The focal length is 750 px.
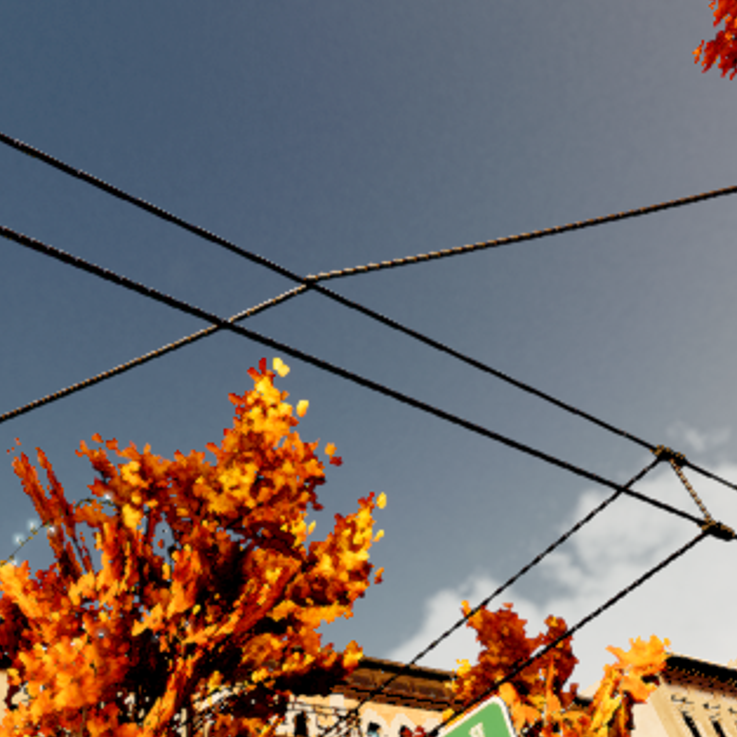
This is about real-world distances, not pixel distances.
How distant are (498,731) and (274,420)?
197 inches

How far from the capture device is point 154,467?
914 cm

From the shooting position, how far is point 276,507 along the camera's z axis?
9180mm

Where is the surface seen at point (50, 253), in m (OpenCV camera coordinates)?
(-0.95, -0.33, 2.26)

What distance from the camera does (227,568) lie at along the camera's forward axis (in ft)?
30.1

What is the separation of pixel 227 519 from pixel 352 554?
1.62m

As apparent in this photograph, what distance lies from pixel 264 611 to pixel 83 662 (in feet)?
7.29

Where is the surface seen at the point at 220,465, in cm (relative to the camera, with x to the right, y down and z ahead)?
(-183, 123, 910)

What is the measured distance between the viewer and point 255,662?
389 inches

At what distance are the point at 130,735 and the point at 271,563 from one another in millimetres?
2563

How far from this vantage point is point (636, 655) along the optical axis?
14.4 metres

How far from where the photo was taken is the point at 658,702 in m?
23.9

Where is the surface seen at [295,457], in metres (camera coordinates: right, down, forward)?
(-0.90, 1.13, 9.03)

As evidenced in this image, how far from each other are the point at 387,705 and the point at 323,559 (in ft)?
34.8

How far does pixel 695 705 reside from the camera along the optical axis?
24660mm

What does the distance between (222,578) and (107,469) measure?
197 cm

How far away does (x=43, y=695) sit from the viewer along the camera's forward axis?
26.9 ft

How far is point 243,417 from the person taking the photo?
896 centimetres
